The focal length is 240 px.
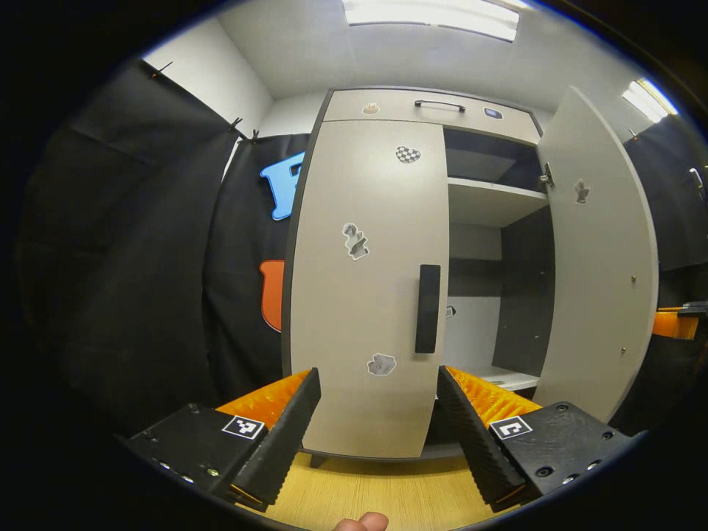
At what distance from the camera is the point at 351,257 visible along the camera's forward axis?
33.2 cm

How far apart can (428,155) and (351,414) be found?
1.625 ft

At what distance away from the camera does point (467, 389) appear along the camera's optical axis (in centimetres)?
10.2

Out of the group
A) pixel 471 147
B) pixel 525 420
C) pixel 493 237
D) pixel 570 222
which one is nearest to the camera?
pixel 525 420

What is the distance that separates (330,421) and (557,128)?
0.72 meters

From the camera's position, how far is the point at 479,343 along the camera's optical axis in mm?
539

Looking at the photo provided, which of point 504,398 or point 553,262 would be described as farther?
point 553,262

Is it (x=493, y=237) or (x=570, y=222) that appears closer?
(x=570, y=222)

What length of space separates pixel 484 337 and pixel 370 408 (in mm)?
405

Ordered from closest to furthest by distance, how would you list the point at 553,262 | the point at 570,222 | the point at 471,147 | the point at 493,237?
1. the point at 570,222
2. the point at 553,262
3. the point at 471,147
4. the point at 493,237

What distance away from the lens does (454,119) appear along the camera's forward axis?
0.34 meters

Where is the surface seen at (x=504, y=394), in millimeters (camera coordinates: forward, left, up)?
(84, -74, -76)

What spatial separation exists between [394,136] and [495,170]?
31.3 centimetres

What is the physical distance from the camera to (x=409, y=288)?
31.6 centimetres

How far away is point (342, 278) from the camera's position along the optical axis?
33.0 cm

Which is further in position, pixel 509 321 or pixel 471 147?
pixel 509 321

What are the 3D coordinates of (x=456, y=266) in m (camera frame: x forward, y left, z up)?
(0.567, -0.262, -0.003)

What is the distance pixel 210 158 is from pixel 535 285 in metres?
1.10

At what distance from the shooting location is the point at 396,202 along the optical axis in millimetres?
332

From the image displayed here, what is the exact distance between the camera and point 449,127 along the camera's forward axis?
346 mm

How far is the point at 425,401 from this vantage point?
11.58 inches

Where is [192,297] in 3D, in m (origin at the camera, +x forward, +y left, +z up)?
(0.641, 0.541, -0.114)

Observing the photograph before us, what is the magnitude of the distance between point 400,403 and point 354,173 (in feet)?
1.36
